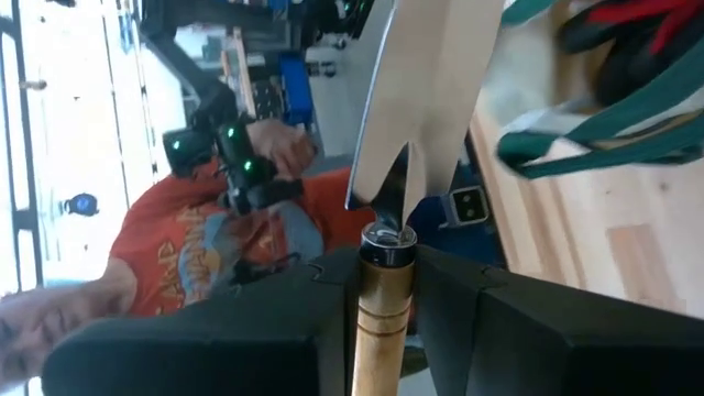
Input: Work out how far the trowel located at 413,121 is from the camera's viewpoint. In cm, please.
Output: 9.0
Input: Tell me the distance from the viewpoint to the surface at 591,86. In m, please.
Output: 0.211
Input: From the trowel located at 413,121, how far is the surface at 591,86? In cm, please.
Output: 18.2
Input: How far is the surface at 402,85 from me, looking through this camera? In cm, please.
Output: 8.6
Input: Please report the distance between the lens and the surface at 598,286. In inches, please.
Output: 12.7
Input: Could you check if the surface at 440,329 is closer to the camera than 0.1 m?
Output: yes
